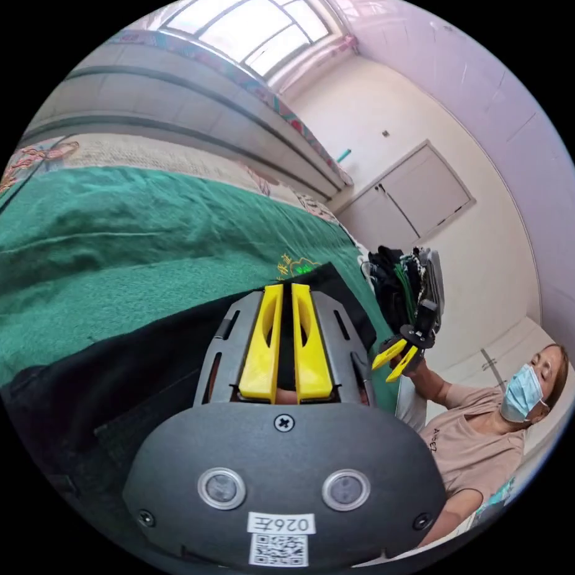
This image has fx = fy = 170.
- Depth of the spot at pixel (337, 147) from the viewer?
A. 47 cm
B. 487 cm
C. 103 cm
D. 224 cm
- D
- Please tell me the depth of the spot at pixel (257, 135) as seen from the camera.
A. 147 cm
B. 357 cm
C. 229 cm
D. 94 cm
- D
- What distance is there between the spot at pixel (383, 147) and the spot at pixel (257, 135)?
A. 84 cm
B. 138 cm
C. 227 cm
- C
